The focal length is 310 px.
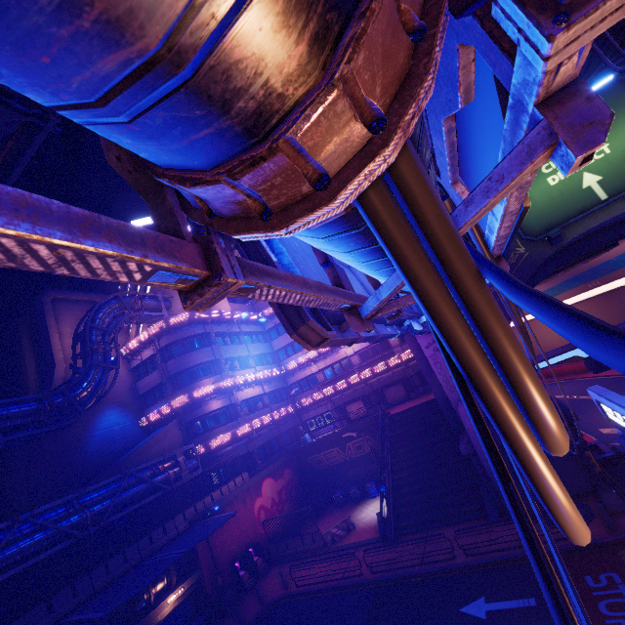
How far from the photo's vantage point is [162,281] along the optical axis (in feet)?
5.10

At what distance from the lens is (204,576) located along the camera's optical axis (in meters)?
20.5

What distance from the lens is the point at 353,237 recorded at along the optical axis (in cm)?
241

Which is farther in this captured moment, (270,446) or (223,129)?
(270,446)

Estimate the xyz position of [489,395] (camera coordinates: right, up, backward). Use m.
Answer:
(1.17, -0.55, -2.07)

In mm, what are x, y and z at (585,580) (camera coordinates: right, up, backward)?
(10242, -10059, -11727)

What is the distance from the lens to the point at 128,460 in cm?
2400

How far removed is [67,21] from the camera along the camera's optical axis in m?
0.71

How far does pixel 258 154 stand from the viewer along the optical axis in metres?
1.21

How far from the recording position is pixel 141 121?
1.02 metres

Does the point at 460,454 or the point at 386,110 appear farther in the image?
the point at 460,454

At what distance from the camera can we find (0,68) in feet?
2.81

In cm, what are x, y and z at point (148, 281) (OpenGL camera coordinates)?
(-79, 15, -150)

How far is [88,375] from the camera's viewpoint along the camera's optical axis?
2292cm

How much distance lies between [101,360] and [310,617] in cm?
2180

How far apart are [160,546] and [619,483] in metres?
26.0

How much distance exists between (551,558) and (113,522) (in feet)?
73.4

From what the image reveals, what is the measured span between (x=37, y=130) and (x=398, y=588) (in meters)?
26.6

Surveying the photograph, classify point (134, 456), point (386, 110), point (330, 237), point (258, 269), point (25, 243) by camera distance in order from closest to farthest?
point (25, 243), point (386, 110), point (258, 269), point (330, 237), point (134, 456)

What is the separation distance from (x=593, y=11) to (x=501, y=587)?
18.7 m

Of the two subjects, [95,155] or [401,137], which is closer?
[401,137]

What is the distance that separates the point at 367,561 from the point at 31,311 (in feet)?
113

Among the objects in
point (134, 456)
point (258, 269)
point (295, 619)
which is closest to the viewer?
point (258, 269)
